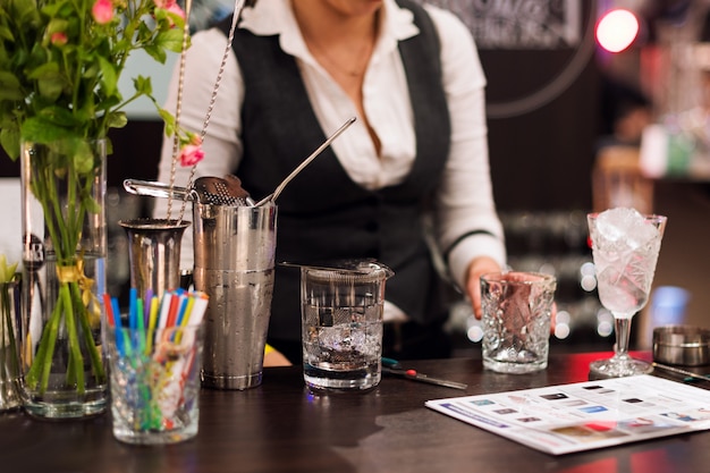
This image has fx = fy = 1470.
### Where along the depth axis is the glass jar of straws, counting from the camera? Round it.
approx. 1.3 m

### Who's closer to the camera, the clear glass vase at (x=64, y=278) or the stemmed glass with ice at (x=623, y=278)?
the clear glass vase

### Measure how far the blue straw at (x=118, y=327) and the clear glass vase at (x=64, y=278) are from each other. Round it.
approx. 0.1 m

